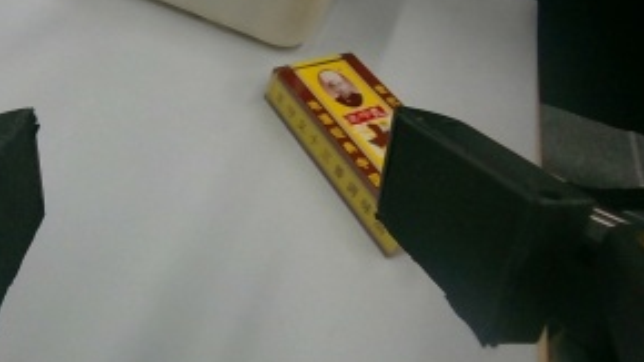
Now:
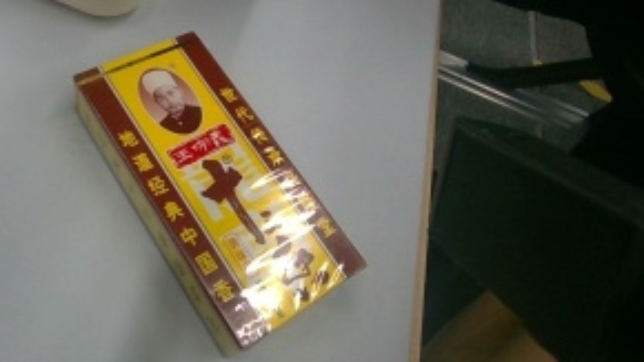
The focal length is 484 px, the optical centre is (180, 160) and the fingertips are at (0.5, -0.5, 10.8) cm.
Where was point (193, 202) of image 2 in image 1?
[363, 144]
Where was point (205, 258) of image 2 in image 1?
[375, 176]
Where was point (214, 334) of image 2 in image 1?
[376, 237]
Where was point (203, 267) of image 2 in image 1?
[374, 181]
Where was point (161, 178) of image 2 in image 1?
[339, 129]
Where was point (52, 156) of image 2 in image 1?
[251, 123]
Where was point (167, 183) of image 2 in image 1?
[344, 132]
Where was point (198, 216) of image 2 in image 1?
[368, 153]
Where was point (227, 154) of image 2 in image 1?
[383, 122]
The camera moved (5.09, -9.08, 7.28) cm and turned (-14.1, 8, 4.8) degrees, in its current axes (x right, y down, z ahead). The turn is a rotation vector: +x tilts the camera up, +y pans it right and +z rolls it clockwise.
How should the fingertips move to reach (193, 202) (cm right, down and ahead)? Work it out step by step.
In image 1: (363, 144)
Lens distortion: small
Without the rotation = (363, 144) rotated by (14.1, -8, -4.8) degrees = (288, 12)
Shift in y = 12 - 202 = -190 px
Pixels from centre = 12 - 160 = -148 px
Depth = (focal length * move down - pixels from centre * move ahead) / shift = (484 * (-9.08) - (-148) * 7.28) / (-190) = (-4394.72 - (-1077.44)) / (-190) = -3317.28 / (-190) = 17.5 cm
Right of the camera = (x - centre x) * depth / focal length = (193 - 180) * 17.5 / 484 = 0.5 cm
Down from the camera = (y - centre y) * depth / focal length = (202 - 160) * 17.5 / 484 = 1.5 cm
Offset = (right, down, depth) - fingertips = (0.5, 1.5, 17.5) - (0.5, -0.5, 10.8) = (0.0, 2.0, 6.7) cm
Between the fingers? no
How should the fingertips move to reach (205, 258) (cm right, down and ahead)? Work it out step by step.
In image 1: (375, 176)
Lens distortion: small
Without the rotation = (375, 176) rotated by (14.1, -8, -4.8) degrees = (300, 44)
Shift in y = 44 - 258 = -214 px
Pixels from centre = 44 - 160 = -116 px
Depth = (focal length * move down - pixels from centre * move ahead) / shift = (484 * (-9.08) - (-116) * 7.28) / (-214) = (-4394.72 - (-844.48)) / (-214) = -3550.24 / (-214) = 16.6 cm
Right of the camera = (x - centre x) * depth / focal length = (205 - 180) * 16.6 / 484 = 0.9 cm
Down from the camera = (y - centre y) * depth / focal length = (258 - 160) * 16.6 / 484 = 3.4 cm
Offset = (right, down, depth) - fingertips = (0.9, 3.4, 16.6) - (0.5, -0.5, 10.8) = (0.4, 3.9, 5.8) cm
Between the fingers? no
